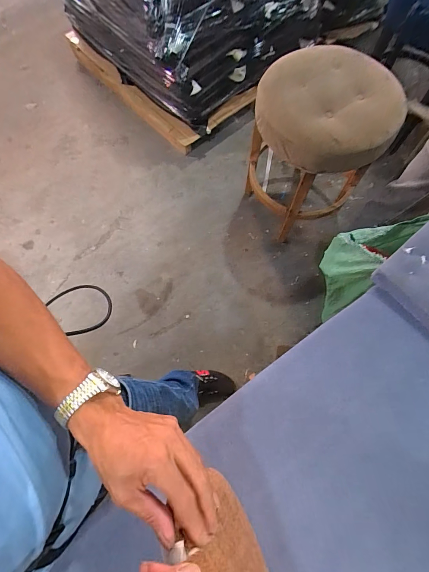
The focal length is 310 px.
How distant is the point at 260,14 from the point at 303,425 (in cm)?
148.5

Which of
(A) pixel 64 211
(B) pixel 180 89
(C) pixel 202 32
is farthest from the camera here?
(A) pixel 64 211

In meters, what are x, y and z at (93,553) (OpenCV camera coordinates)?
(-0.170, 0.375, 0.432)

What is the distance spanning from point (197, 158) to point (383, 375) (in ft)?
4.691

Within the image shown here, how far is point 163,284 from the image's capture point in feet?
4.493

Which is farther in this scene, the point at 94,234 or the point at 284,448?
the point at 94,234

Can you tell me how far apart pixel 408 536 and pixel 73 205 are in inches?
65.16

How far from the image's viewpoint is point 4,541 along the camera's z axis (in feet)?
0.838

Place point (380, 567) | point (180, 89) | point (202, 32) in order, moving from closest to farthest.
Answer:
point (380, 567)
point (202, 32)
point (180, 89)

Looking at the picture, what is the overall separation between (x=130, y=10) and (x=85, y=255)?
3.275 ft

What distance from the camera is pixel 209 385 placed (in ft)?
3.735

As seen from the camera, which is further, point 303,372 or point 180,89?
point 180,89

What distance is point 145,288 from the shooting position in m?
1.362

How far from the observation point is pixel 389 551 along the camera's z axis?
16.68 inches

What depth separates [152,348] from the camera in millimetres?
1274

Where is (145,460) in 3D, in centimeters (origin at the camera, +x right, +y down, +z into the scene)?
(-6.0, 15.1, 26.7)

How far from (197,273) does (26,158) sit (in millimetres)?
1226

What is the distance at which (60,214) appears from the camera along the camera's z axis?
153.0 centimetres

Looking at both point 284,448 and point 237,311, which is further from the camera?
point 237,311

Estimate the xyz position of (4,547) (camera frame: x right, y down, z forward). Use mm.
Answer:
(-176, 219, 258)

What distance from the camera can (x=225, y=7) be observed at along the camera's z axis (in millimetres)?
1186

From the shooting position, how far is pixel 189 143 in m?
1.538

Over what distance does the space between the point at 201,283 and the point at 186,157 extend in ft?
2.361
